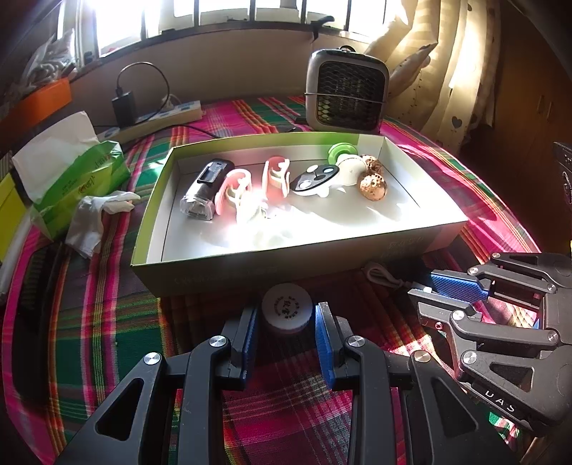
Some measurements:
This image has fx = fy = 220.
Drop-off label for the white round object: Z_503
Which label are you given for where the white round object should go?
The white round object should go to Z_503.
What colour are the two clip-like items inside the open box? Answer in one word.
Pink
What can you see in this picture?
An open box holding small items, including pink clips, sits on a plaid cloth in front of a small heater and a window, with a white round object between two dark gripper fingers and another dark gripper on the right.
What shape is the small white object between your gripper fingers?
It is round.
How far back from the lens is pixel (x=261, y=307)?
About 109 mm.
